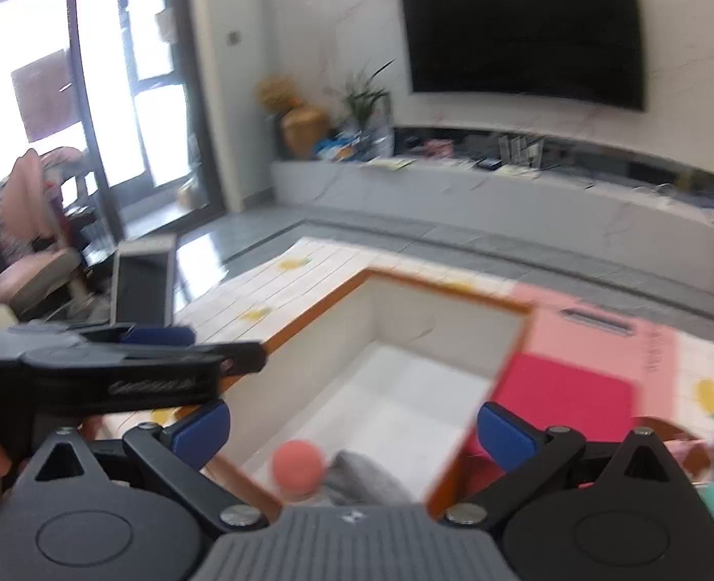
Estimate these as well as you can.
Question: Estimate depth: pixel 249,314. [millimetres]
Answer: 611 mm.

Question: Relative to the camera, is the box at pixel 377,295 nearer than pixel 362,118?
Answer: yes

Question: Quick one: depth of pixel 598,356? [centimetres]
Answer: About 42.7 cm.

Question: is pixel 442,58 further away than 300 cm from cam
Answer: no

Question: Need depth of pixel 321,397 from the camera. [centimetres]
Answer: It's roughly 43.5 cm from the lens.

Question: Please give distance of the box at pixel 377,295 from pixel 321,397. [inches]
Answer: It comes to 5.6 in.

